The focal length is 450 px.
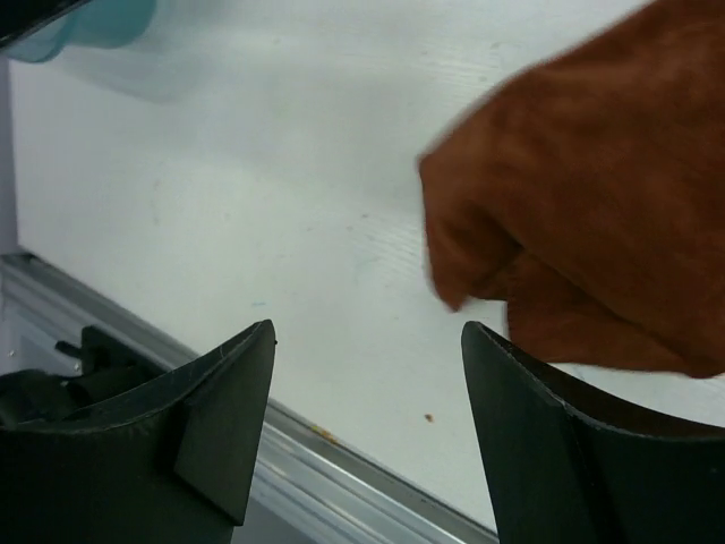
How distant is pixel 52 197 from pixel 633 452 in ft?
2.01

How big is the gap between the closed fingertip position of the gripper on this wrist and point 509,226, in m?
0.12

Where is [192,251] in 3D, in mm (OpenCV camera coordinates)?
(-166, -26, 410)

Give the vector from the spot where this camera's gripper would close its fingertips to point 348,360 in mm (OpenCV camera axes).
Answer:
(-17, 46, 200)

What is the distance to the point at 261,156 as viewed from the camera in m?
0.35

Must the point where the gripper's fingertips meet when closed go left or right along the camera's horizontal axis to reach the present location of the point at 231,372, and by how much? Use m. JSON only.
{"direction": "left", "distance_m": 0.031}

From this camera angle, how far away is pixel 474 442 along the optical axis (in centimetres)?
31.2

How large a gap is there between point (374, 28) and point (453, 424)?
0.27 m

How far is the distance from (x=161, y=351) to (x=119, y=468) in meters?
0.44

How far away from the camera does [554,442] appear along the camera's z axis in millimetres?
76

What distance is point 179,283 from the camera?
0.43 meters

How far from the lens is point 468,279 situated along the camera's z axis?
0.862ft

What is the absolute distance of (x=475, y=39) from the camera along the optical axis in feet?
0.84

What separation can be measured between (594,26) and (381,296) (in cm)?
20.3

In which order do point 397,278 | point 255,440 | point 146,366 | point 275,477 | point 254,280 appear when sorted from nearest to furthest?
point 255,440
point 397,278
point 254,280
point 275,477
point 146,366

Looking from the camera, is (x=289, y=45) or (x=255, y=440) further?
(x=289, y=45)

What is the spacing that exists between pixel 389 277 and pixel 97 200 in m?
0.34

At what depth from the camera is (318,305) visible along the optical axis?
35.2 centimetres

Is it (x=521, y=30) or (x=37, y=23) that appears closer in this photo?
(x=37, y=23)

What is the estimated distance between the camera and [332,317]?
349 millimetres

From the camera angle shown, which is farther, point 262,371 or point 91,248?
point 91,248

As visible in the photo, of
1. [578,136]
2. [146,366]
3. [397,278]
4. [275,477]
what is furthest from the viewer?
[146,366]

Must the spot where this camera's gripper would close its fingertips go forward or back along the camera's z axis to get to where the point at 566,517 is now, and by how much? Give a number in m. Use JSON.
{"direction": "back", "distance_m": 0.077}

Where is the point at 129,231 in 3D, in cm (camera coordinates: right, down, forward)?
(-24.6, -4.8, 44.9)

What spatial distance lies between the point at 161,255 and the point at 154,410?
398 millimetres

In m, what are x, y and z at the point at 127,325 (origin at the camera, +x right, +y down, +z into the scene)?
(-0.265, 0.051, 0.480)

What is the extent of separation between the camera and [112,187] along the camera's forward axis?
0.45 m
